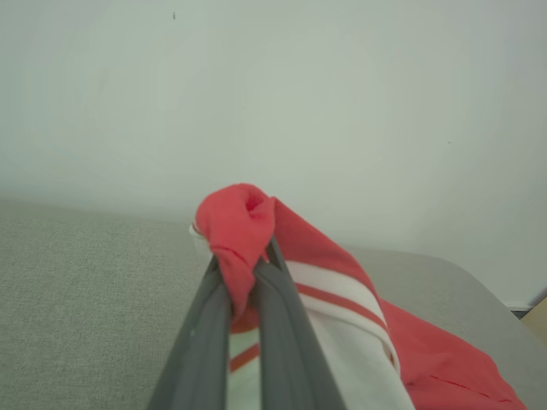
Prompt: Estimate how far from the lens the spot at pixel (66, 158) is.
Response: approx. 45.4 centimeters

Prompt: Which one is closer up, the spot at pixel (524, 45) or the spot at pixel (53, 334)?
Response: the spot at pixel (53, 334)

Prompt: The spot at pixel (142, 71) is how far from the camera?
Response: approx. 42.4 centimeters

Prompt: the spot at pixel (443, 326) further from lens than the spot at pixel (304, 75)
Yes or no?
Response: no

